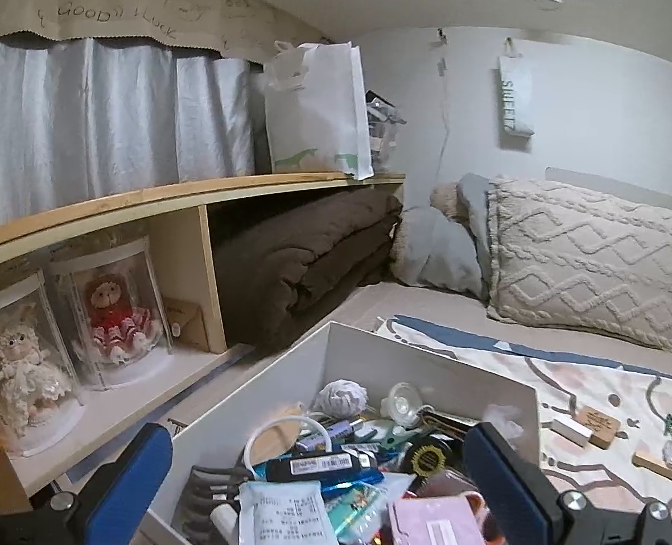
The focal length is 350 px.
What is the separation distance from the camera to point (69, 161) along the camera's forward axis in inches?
20.59

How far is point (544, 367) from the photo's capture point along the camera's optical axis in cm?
51.2

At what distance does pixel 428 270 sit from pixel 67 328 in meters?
0.846

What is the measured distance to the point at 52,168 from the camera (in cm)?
49.3

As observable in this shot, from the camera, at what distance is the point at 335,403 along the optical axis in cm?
36.4

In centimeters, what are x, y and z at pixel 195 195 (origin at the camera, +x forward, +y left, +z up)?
(46.6, 19.8, 11.5)

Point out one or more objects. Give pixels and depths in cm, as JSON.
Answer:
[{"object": "white box", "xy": [395, 367], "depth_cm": 39.2}, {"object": "folded brown blanket", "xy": [308, 260], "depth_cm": 60.8}, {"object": "white pouch", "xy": [284, 528], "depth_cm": 18.3}, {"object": "label", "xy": [318, 465], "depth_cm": 25.2}, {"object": "wooden shelf", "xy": [90, 209], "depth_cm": 32.1}, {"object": "white bag", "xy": [318, 106], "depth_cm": 83.7}]

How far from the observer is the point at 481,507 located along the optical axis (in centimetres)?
21.5

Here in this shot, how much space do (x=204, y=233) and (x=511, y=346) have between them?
585 mm

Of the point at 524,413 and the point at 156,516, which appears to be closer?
the point at 156,516

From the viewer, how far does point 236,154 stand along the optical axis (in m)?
0.928

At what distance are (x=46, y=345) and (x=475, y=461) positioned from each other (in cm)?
50.6

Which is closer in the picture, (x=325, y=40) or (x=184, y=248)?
(x=184, y=248)

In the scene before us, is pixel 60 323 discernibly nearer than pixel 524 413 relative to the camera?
No

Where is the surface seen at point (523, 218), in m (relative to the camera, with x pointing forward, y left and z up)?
(0.780, -0.466, 0.149)

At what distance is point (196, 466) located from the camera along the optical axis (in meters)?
0.228

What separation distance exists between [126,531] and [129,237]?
48.8cm

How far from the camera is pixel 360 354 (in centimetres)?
40.8
